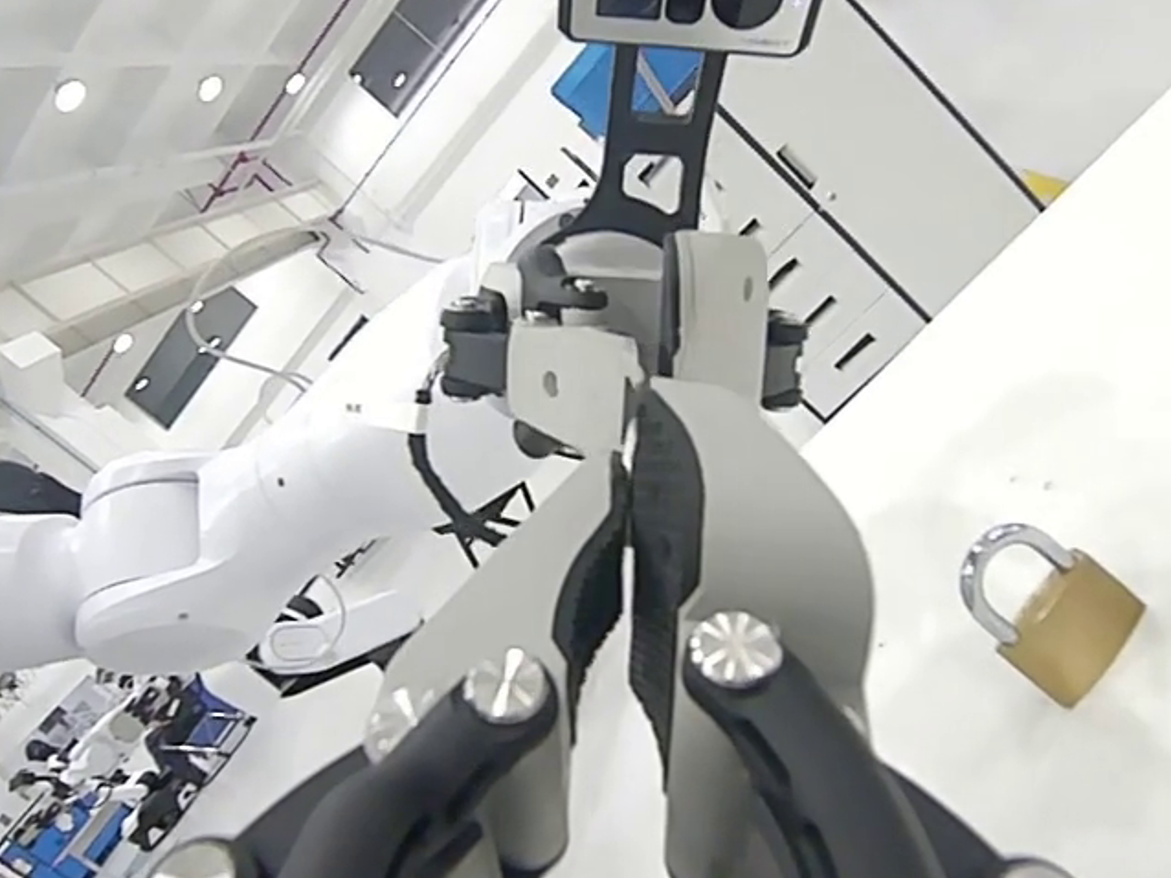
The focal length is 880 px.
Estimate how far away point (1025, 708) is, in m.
0.304
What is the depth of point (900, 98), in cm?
207.9
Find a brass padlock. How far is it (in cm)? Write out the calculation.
Position in the image: (1061, 619)
Opposite edges: (1001, 655), (1083, 553)
Span in the image = √((1083 − 1001)² + (655 − 553)²) = 131 px
Real span ≈ 4.3 cm
Distance from the camera = focal length × real span ÷ span in the image = 880 × 4.3 ÷ 131 = 28.9 cm
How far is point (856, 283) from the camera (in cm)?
221.6
